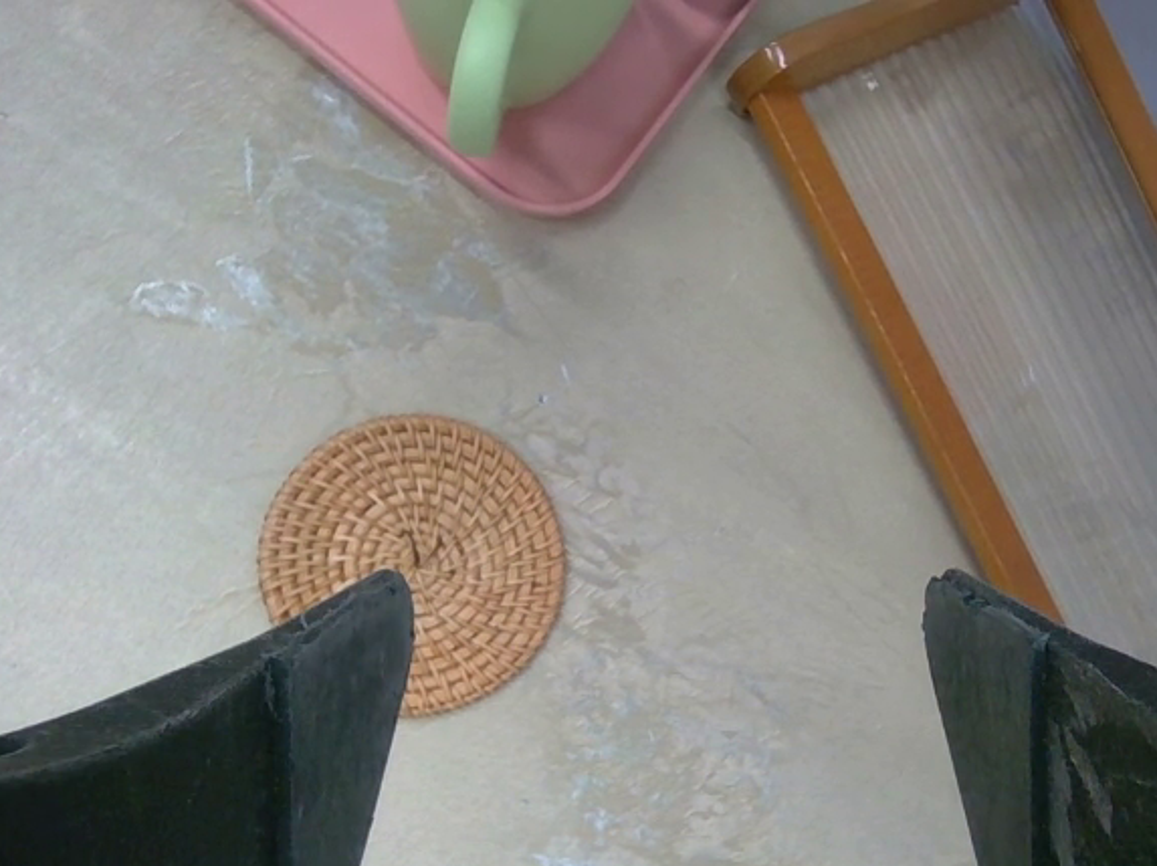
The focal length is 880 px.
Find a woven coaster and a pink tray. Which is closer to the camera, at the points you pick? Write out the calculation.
Woven coaster: at (412, 495), depth ~ 29.2 cm
Pink tray: at (574, 140), depth ~ 32.2 cm
Depths: 29.2 < 32.2
Answer: woven coaster
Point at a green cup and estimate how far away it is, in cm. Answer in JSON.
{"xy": [501, 49], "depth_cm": 22.6}
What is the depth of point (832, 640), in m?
0.344
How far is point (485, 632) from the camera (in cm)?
29.5
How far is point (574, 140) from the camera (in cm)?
32.2
